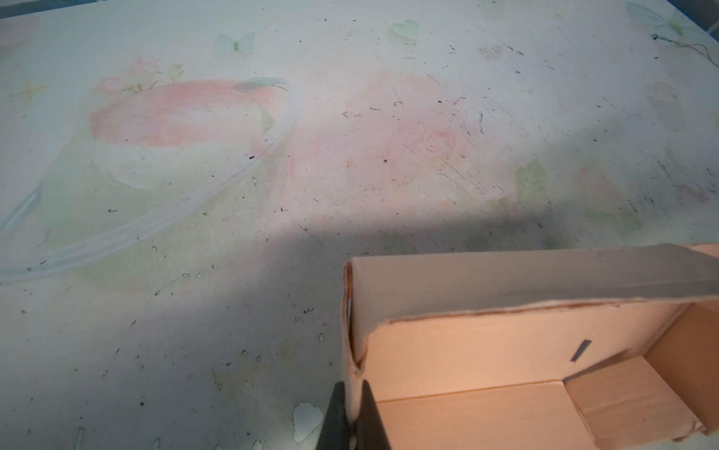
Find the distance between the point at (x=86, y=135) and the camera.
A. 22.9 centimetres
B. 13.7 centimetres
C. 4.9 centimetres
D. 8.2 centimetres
A.
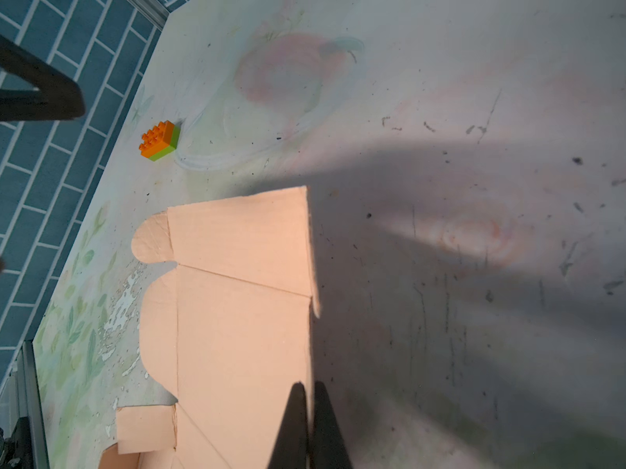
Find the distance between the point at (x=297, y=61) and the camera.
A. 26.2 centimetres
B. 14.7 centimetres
A.
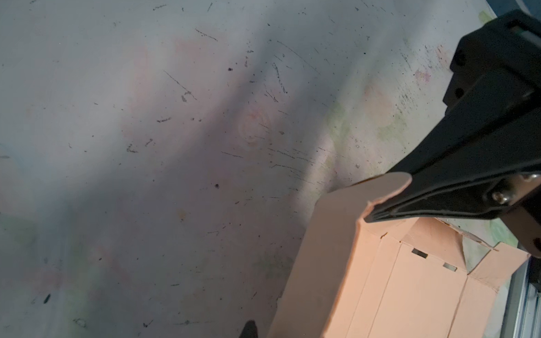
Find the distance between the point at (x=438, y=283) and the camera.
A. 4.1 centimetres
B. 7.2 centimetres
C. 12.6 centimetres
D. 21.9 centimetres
D.
